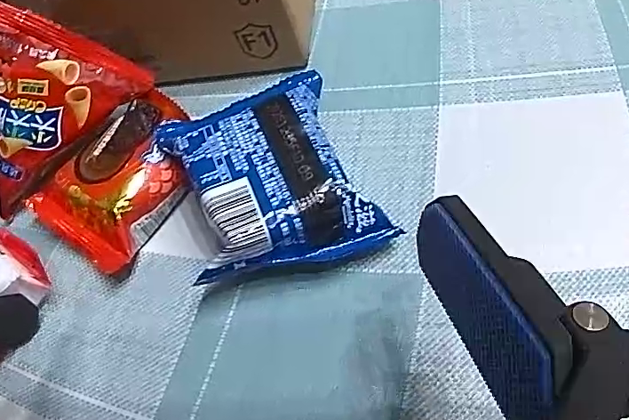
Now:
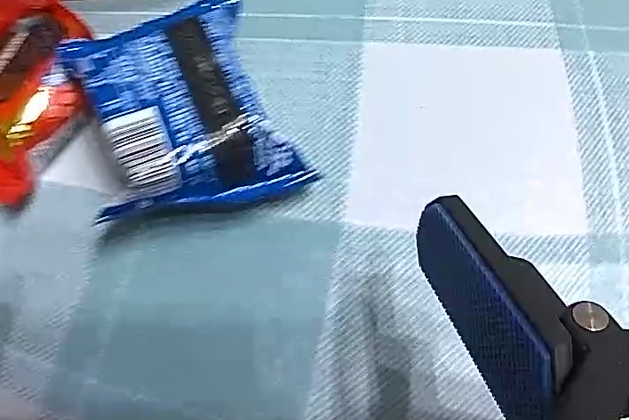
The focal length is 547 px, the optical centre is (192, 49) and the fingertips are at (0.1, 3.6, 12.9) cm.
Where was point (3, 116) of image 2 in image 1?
[105, 193]
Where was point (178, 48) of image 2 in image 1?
[266, 123]
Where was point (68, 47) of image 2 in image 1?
[165, 128]
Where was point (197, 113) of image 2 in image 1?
[286, 180]
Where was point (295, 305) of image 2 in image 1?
[378, 352]
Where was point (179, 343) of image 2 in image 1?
[270, 391]
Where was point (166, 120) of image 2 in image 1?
[258, 188]
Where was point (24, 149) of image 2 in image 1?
[126, 222]
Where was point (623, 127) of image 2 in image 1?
out of view
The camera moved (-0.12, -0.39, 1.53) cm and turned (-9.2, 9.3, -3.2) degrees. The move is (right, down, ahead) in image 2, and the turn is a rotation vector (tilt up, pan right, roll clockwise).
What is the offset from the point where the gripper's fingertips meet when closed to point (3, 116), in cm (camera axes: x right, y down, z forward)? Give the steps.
Match in image 1: (105, 193)
Lens distortion: too large to triangulate
Depth ≈ 17.7 cm
Right of the camera ≈ -6.4 cm
Down from the camera ≈ 2.3 cm
From the fingertips = (right, down, depth) - fingertips = (-6.4, 2.3, 17.7) - (0.1, 3.6, 12.9) = (-6.5, -1.3, 4.8) cm
Between the fingers? no
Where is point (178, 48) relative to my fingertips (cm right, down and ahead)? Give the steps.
Match in image 1: (266, 123)
Lens distortion: small
With the camera's turn undone = (266, 123) rotated by (9.2, -9.3, 3.2) degrees = (175, 36)
Parallax in y = 36 - 48 = -12 px
Pixels from centre = 36 - 49 = -13 px
Depth = (focal length × move down - pixels from centre × move ahead) / parallax = (547 × (-0.39) - (-13) × 1.53) / (-12) = (-213.33 - (-19.89)) / (-12) = -193.44 / (-12) = 16.1 cm
Right of the camera = (x - centre x) × depth / focal length = (178 - 192) × 16.1 / 547 = -0.4 cm
Down from the camera = (y - centre y) × depth / focal length = (48 - 49) × 16.1 / 547 = 0.0 cm
From the fingertips = (right, down, depth) - fingertips = (-0.4, 0.0, 16.1) - (0.1, 3.6, 12.9) = (-0.5, -3.6, 3.2) cm
Between the fingers? no
